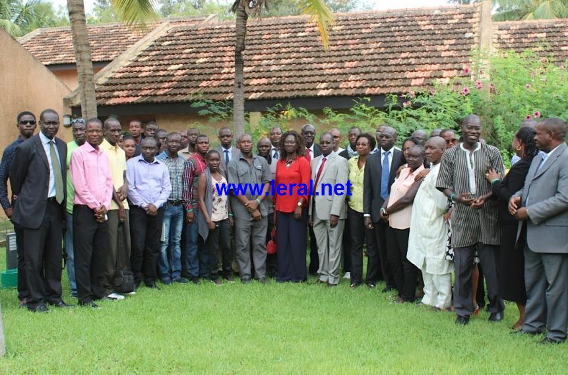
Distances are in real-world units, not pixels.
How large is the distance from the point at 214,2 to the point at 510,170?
40.6 m

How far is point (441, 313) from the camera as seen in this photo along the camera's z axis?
7.36 metres

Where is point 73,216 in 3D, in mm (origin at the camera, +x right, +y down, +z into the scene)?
(-2553, 348, 7520)

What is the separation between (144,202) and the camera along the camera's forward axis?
855 centimetres

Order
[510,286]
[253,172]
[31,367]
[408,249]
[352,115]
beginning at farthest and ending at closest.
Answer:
[352,115], [253,172], [408,249], [510,286], [31,367]

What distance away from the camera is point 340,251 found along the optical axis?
9219mm

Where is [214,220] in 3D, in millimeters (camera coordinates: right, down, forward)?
(-1025, 493, 9172)

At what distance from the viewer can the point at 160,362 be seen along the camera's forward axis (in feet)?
18.1

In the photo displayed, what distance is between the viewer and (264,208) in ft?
31.2

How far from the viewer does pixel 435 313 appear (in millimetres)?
7355

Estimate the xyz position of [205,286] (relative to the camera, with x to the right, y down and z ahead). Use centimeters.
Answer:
(-113, 142, 895)

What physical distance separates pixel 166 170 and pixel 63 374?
3994mm

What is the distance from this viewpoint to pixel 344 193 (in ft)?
29.8

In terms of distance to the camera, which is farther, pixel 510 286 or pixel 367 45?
pixel 367 45

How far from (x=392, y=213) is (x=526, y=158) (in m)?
2.07

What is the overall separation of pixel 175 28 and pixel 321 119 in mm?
7780

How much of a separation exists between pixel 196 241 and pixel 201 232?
250 millimetres

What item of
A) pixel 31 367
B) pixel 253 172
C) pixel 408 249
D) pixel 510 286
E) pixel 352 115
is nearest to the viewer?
pixel 31 367

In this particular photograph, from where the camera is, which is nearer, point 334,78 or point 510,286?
point 510,286

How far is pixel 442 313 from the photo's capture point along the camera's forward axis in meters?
7.36

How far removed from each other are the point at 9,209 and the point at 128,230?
1636 millimetres

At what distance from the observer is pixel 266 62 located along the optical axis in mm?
17109

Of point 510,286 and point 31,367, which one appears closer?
point 31,367
